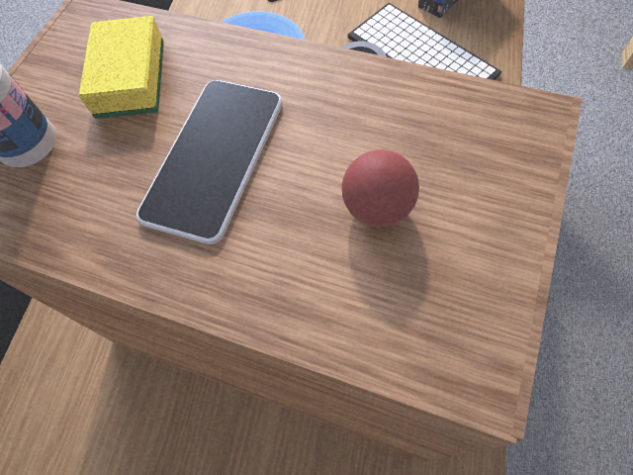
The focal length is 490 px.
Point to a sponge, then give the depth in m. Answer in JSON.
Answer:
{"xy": [123, 67], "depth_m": 0.429}

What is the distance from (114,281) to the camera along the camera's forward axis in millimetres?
374

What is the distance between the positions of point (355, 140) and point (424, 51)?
2.256 ft

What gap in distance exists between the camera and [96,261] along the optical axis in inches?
15.06

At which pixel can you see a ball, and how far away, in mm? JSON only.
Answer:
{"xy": [380, 188], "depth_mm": 333}

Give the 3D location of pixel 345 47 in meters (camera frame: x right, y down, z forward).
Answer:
(0.058, -0.381, 0.982)

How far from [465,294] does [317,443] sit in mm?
454

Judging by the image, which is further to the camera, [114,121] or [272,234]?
[114,121]

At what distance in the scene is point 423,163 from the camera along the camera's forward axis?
40.2 cm

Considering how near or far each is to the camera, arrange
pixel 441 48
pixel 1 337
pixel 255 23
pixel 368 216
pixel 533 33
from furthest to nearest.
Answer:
pixel 533 33 > pixel 255 23 > pixel 441 48 > pixel 1 337 > pixel 368 216

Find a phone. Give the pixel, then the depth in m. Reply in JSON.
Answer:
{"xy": [211, 162], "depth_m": 0.406}

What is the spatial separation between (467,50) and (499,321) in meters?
0.813

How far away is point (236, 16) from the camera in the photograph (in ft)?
3.549

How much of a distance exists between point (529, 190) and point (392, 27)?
77.3 cm

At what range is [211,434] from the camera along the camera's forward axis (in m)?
0.725

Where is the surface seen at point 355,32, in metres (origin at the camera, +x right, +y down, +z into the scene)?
(0.083, -0.436, 1.041)

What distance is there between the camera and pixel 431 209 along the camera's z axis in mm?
383

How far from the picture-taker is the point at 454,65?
3.224 feet

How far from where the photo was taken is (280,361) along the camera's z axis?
351mm
